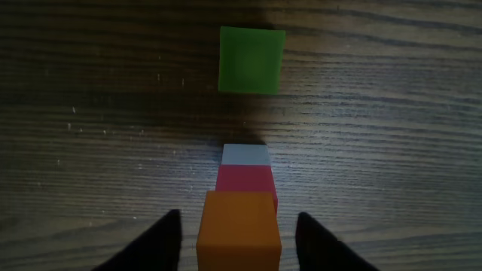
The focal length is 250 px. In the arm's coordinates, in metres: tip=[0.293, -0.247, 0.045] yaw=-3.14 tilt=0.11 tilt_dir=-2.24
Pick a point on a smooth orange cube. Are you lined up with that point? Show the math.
Smooth orange cube: pixel (238, 245)
Going straight down, the gripper lands at: (236, 160)
Gap right in the image ≈ 0.000 m
Gap up in the image ≈ 0.011 m, after correcting for the viewing angle (in raw pixels, the point is below the landing spot)
Image right, in the arm's axes = (cos(yaw), sin(yaw)) = (cos(-3.14), sin(-3.14)) = (-1.000, -0.002)
Image up, in the arm's axes = (-sin(yaw), cos(yaw)) = (0.002, -1.000)
Move = gap right * image right + gap up * image up = 0.000 * (-1.000, -0.002) + 0.011 * (0.002, -1.000) = (0.000, -0.011) m
New position = tip + move = (0.293, -0.247) + (0.000, -0.011) = (0.293, -0.258) m
Distance to move = sqrt(0.000^2 + (-0.011)^2) = 0.011 m
Lined up (within 0.02 m)? 0.011 < 0.02, so yes
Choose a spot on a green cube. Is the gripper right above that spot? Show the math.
Green cube: pixel (251, 46)
Going straight down, the gripper lands at: (236, 160)
Gap right in the image ≈ 0.007 m
Gap up in the image ≈ 0.066 m
Image right, in the arm's axes = (cos(yaw), sin(yaw)) = (cos(-3.14), sin(-3.14)) = (-1.000, -0.002)
Image up, in the arm's axes = (-sin(yaw), cos(yaw)) = (0.002, -1.000)
Move = gap right * image right + gap up * image up = 0.007 * (-1.000, -0.002) + 0.066 * (0.002, -1.000) = (-0.007, -0.066) m
New position = tip + move = (0.293, -0.247) + (-0.007, -0.066) = (0.286, -0.313) m
Distance to move = sqrt((-0.007)^2 + (-0.066)^2) = 0.066 m
Lined up (within 0.02 m)? 0.066 >= 0.02, so no
